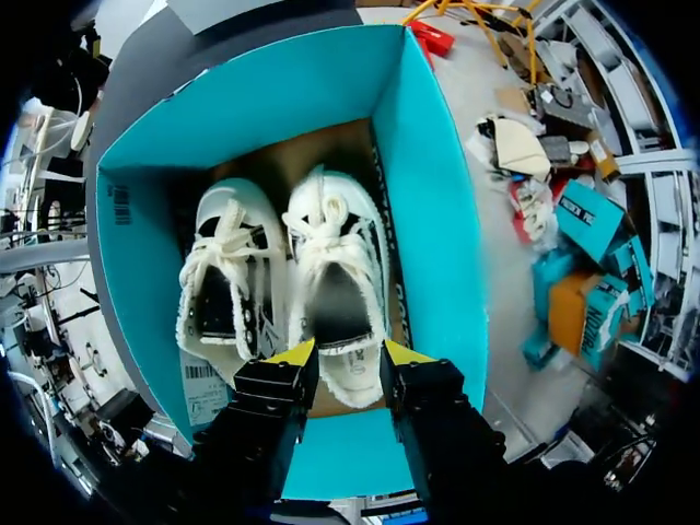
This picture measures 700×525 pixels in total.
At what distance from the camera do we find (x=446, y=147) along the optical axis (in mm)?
114

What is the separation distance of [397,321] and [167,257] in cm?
28.4

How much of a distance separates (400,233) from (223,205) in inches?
7.00

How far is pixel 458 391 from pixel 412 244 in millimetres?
143

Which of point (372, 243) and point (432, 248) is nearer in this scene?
point (432, 248)

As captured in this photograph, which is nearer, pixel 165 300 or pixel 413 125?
pixel 413 125

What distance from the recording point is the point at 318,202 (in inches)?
7.33

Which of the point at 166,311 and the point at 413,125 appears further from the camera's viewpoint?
the point at 166,311

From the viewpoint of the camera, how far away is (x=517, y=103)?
0.794 feet

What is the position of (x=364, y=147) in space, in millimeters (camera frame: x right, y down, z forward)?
(17, -130, 247)

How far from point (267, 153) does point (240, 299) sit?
175mm

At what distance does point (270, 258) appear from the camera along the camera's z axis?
0.729ft

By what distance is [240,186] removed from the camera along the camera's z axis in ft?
0.69

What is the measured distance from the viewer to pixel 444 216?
13.9 cm

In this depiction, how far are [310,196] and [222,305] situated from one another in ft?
0.43

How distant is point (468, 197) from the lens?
0.11m

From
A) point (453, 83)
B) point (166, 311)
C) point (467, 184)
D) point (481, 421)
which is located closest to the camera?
point (481, 421)

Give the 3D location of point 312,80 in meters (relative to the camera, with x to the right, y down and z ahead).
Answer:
(-0.030, -0.144, 0.144)

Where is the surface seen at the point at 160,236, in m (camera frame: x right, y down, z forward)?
(-0.215, -0.025, 0.196)

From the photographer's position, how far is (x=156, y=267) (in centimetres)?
18.5

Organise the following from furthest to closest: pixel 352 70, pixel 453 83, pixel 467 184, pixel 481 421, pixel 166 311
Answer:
pixel 453 83, pixel 166 311, pixel 352 70, pixel 467 184, pixel 481 421

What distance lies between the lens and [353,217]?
0.628ft

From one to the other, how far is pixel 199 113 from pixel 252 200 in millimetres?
105
